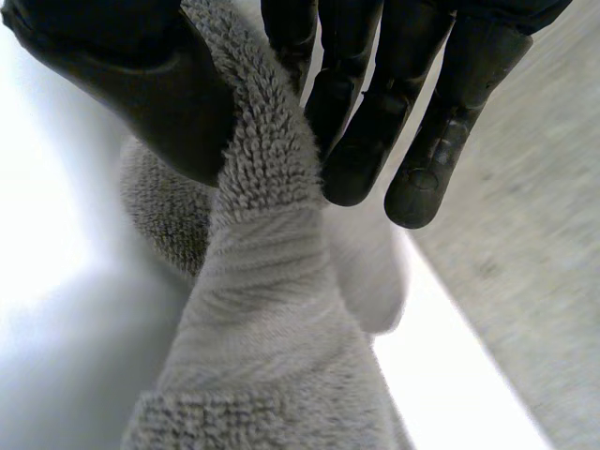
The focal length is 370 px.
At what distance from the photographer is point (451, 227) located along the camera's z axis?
0.57 m

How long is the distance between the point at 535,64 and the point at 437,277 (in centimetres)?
33.3

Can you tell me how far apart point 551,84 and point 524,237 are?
21.0cm

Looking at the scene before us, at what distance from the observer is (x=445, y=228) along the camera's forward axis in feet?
1.89

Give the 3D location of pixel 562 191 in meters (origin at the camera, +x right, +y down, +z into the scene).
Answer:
(0.355, -0.040, 0.487)

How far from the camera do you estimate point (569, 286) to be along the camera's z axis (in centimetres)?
48.4

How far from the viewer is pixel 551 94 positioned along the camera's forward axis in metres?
0.49

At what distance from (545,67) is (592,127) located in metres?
0.10

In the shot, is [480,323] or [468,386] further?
[480,323]

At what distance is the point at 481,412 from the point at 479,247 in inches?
8.93

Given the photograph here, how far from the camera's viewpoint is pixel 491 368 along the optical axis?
522 millimetres

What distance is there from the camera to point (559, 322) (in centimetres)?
49.1

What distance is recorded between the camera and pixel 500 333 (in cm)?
53.3

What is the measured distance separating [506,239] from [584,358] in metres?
0.18

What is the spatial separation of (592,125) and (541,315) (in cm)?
25.8

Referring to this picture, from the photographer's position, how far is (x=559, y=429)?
491mm

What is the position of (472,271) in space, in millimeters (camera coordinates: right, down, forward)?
(264, 75, 554)

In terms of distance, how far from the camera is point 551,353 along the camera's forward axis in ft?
1.63

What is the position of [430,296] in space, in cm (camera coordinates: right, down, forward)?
(19.2, 10.7, 52.7)
